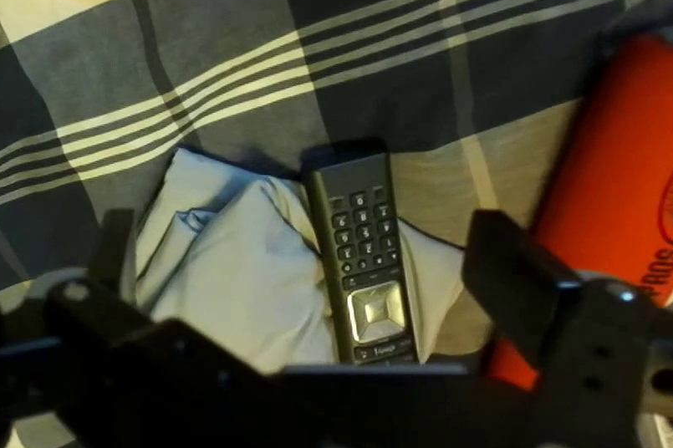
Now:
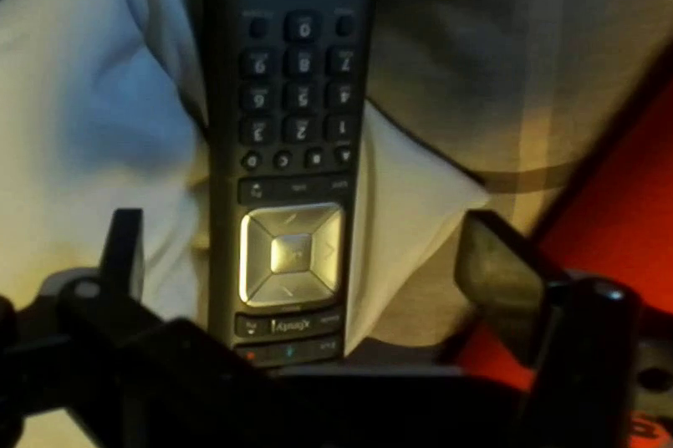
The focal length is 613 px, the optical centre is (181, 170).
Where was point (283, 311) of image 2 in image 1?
[379, 342]
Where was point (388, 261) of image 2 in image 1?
[431, 306]
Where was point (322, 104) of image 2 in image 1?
[376, 233]
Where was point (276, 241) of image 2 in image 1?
[367, 306]
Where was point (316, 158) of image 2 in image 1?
[379, 260]
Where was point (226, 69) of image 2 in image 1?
[325, 226]
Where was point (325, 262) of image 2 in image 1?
[396, 312]
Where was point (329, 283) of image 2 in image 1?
[401, 323]
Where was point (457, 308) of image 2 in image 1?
[484, 326]
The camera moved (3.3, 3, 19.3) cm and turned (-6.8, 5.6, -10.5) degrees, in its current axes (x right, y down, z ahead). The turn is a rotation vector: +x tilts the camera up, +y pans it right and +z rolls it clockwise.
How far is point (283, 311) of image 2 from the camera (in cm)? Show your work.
Match in image 1: (379, 342)
Lens distortion: small
Corrected for the turn = (379, 342) rotated by (6.8, -5.6, 10.5) degrees = (284, 289)
Parallax in y = 289 - 311 = -22 px
Pixels from centre = 289 - 170 = 119 px
Depth = (focal length · move down - pixels from centre · move ahead) / parallax = (613 · 3 - 119 · 19.3) / (-22) = (1839 - 2296.7) / (-22) = -457.7 / (-22) = 20.8 cm
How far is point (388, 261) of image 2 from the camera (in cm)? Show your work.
Match in image 1: (431, 306)
Lens distortion: small
Corrected for the turn = (431, 306) rotated by (6.8, -5.6, 10.5) degrees = (339, 264)
Parallax in x = 339 - 388 = -49 px
Pixels from centre = 339 - 181 = 158 px
Depth = (focal length · move right - pixels from centre · move ahead) / parallax = (613 · 3.3 - 158 · 19.3) / (-49) = (2022.9 - 3049.4) / (-49) = -1026.5 / (-49) = 20.9 cm
